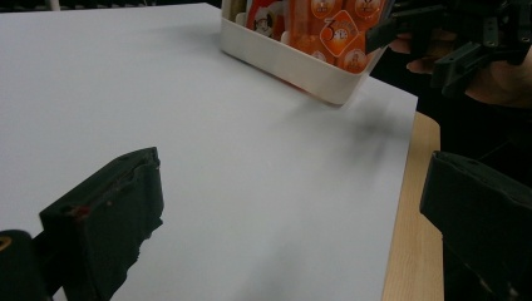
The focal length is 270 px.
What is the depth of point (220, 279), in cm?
15.8
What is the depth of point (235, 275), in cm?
16.2
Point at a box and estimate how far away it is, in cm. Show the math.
Position in the image: (328, 82)
Opposite edges: (221, 32), (363, 78)
Apparent span = √((363 − 221)² + (78 − 32)²) = 149 px
Actual span ≈ 21.1 cm
Depth = focal length × actual span ÷ apparent span = 270 × 21.1 ÷ 149 = 38.2 cm
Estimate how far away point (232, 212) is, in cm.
19.6
